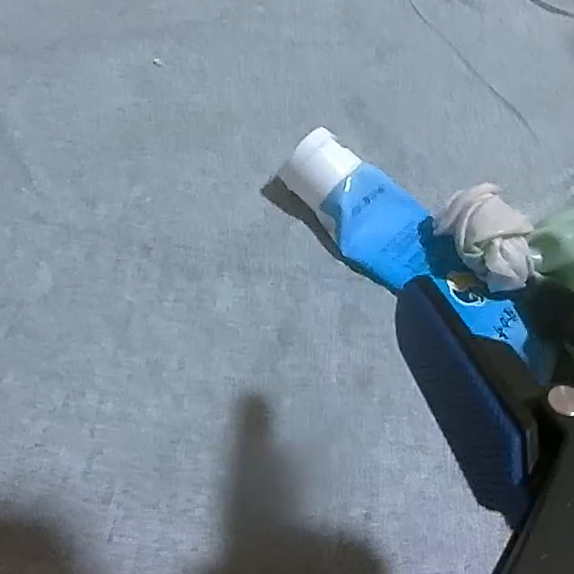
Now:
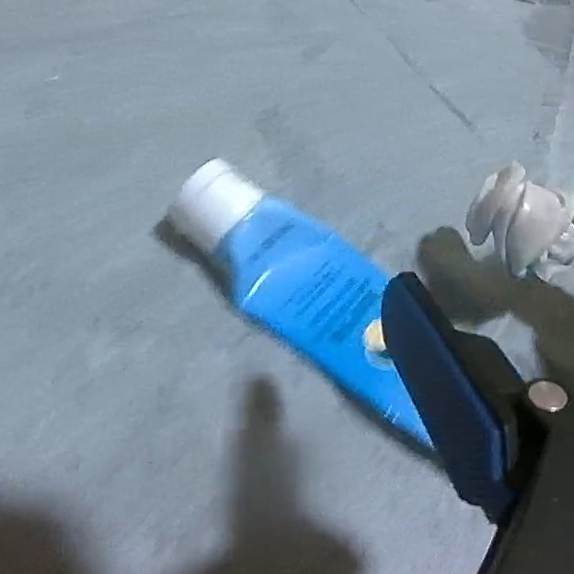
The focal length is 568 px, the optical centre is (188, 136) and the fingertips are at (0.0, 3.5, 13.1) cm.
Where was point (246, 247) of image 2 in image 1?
[348, 205]
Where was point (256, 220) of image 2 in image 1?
[355, 181]
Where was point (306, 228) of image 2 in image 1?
[395, 193]
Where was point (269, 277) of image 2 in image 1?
[367, 232]
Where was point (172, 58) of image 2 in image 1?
[259, 51]
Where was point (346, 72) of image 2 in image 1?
[412, 72]
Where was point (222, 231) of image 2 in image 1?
[325, 191]
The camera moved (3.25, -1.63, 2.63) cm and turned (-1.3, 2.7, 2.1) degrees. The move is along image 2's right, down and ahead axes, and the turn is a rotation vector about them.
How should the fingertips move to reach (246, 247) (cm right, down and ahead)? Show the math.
Match in image 1: (348, 205)
Lens distortion: too large to triangulate
Depth ≈ 18.0 cm
Right of the camera = (x - centre x) · depth / focal length = (246 - 188) · 18.0 / 568 = 1.8 cm
Down from the camera = (y - centre y) · depth / focal length = (247 - 136) · 18.0 / 568 = 3.5 cm
From the fingertips = (right, down, depth) - fingertips = (1.8, 3.5, 18.0) - (0.0, 3.5, 13.1) = (1.8, 0.0, 4.9) cm
Is that point where the fingertips would close? no
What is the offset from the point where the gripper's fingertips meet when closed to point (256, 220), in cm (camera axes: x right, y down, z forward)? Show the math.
Match in image 1: (355, 181)
Lens distortion: too large to triangulate
Depth ≈ 18.4 cm
Right of the camera = (x - centre x) · depth / focal length = (256 - 188) · 18.4 / 568 = 2.2 cm
Down from the camera = (y - centre y) · depth / focal length = (220 - 136) · 18.4 / 568 = 2.7 cm
From the fingertips = (right, down, depth) - fingertips = (2.2, 2.7, 18.4) - (0.0, 3.5, 13.1) = (2.2, -0.8, 5.3) cm
Is that point where the fingertips would close? no
